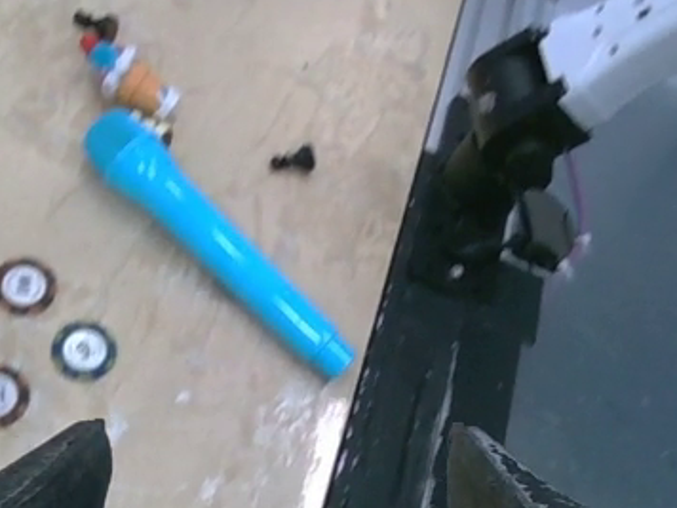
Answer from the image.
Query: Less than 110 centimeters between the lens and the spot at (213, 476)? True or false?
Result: True
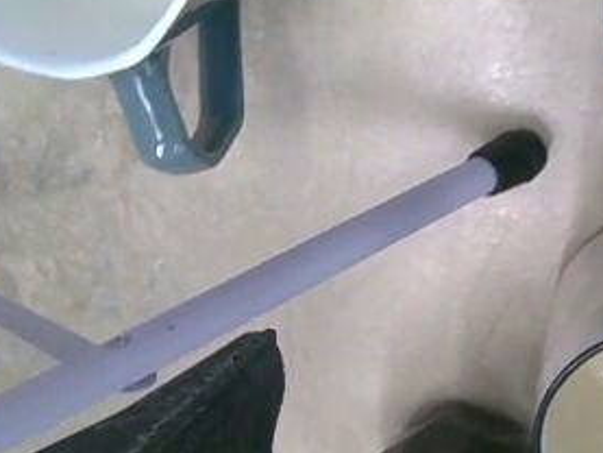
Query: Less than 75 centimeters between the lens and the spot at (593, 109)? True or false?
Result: True
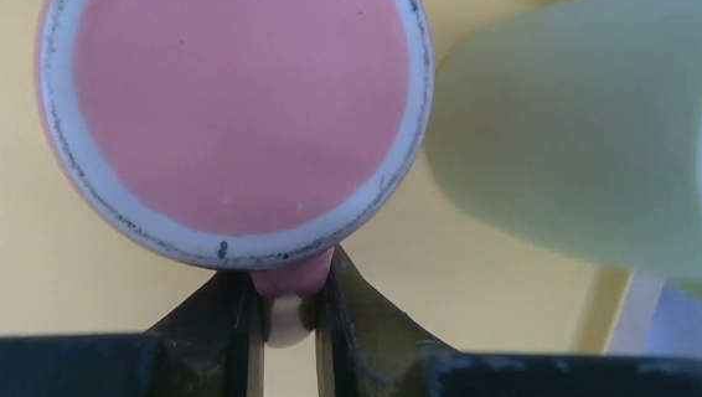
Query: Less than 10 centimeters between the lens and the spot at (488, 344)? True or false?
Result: False
